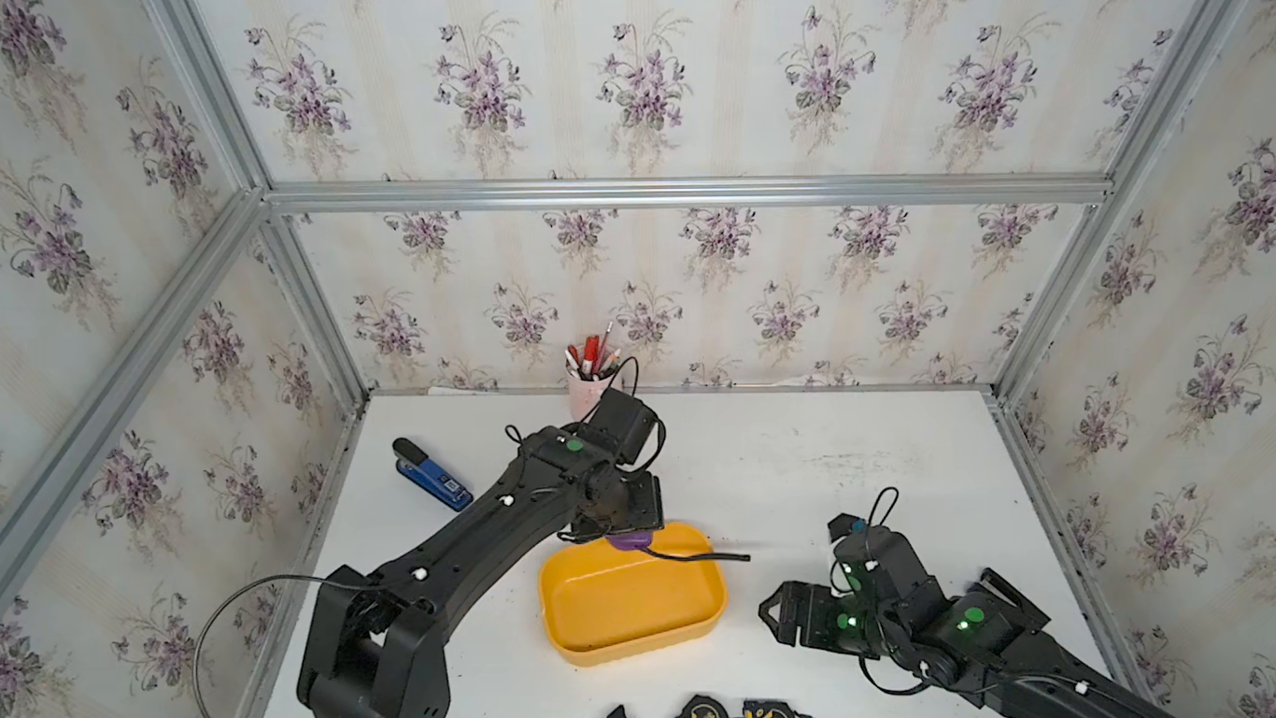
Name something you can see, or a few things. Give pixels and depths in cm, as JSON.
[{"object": "red pens in cup", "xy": [594, 363], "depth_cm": 114.0}, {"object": "blue black stapler", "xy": [413, 463], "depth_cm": 106.8}]
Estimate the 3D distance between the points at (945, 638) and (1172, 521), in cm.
56.0
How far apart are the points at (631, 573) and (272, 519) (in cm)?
54.2
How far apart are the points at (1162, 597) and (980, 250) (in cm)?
56.4
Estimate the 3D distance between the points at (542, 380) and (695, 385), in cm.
28.1
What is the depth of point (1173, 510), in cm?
90.0
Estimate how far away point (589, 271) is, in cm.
108.9
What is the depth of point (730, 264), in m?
1.091
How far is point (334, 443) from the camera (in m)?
1.208
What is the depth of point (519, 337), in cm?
119.0
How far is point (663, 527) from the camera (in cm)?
80.1
